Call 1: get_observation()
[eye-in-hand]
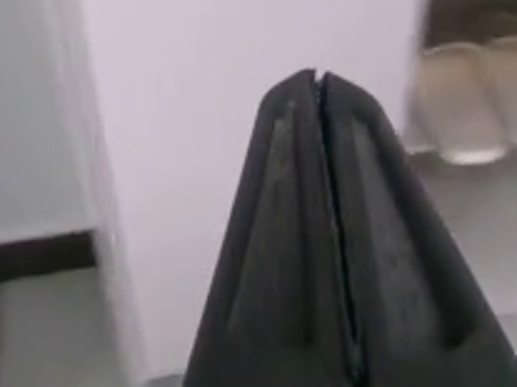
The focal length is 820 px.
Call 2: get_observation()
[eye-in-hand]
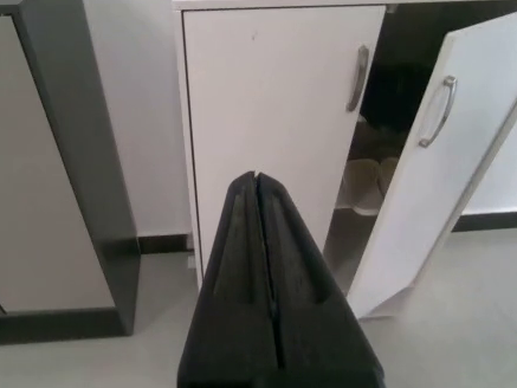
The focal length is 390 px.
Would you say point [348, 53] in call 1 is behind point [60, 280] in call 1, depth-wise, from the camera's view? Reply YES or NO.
NO
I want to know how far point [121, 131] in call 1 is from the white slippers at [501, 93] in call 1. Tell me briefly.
375 millimeters or so.
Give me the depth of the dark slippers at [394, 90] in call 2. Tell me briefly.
Looks like 682 millimeters.
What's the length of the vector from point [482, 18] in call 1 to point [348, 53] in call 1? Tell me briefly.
The distance is about 332 millimeters.
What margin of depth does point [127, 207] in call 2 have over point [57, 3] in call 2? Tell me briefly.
Roughly 390 millimeters.
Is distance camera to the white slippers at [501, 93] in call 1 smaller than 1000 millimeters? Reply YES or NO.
YES
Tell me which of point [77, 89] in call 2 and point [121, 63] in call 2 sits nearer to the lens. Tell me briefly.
Going with point [77, 89] in call 2.
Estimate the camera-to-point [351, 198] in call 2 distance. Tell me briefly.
Depth: 758 millimeters.
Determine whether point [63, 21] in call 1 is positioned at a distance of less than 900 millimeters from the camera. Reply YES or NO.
YES
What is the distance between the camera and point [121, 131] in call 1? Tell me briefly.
The camera is 579 millimeters from point [121, 131] in call 1.
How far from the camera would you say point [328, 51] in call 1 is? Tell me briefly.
563 millimeters from the camera.
